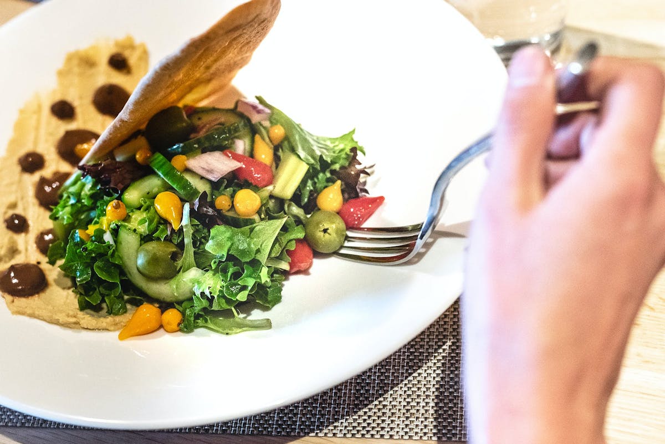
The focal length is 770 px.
the sliced red onion @ 212,164 len: 3cm
the red pepper piece @ 251,169 major axis length: 3cm
the cucumber slice @ 213,139 length: 5cm
the silver fork @ 418,233 ↔ the cucumber slice @ 213,139 distance: 13cm
estimated 3D distance, the sliced red onion @ 212,164 to the red pepper piece @ 251,169: 2cm
